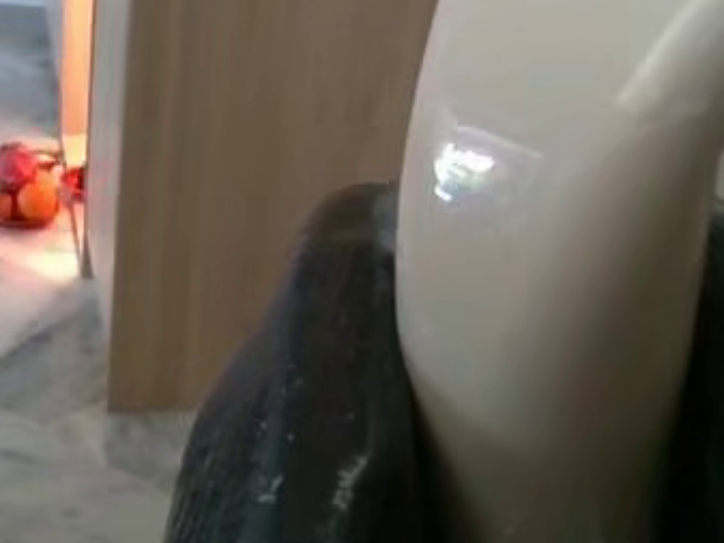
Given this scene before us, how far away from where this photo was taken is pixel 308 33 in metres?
1.061

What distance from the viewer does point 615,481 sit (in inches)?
2.47

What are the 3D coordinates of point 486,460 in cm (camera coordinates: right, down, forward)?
(0.9, 1.3, 6.2)

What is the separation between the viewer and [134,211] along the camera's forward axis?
1.120 m

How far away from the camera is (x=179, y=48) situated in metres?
1.022

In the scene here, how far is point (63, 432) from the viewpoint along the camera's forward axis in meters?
1.240

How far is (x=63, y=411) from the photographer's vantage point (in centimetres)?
127.9

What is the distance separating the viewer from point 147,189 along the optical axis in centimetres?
110.9

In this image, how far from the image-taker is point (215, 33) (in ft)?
3.364

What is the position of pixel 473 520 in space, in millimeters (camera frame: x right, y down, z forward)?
(8, 18, 65)

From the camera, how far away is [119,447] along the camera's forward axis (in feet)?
4.045

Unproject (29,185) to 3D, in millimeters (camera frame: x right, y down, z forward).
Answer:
(-646, -169, 1701)

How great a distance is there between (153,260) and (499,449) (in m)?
1.146
